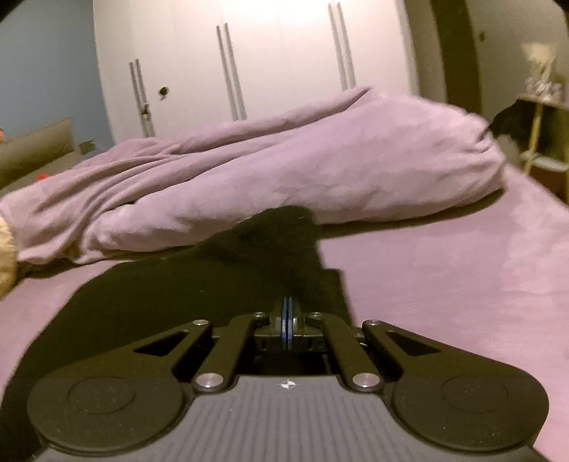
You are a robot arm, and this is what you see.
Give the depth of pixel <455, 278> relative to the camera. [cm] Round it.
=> 23 centimeters.
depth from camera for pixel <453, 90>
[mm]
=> Roughly 2413 millimeters.
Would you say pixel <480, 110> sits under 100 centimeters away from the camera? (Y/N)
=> N
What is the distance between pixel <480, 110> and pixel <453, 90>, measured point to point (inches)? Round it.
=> Around 25 inches, point to point.
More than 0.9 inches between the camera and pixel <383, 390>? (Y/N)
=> Y
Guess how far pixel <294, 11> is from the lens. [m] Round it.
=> Close to 1.33 meters.
